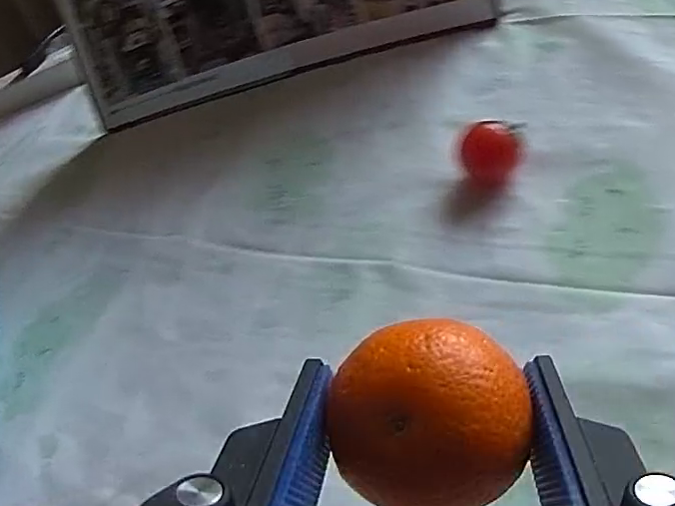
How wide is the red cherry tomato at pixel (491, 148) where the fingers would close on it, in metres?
0.025 m

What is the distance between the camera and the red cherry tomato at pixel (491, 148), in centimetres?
24.6 cm

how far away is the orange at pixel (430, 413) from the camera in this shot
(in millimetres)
95 mm

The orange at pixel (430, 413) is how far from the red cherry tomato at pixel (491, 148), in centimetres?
16.5 cm

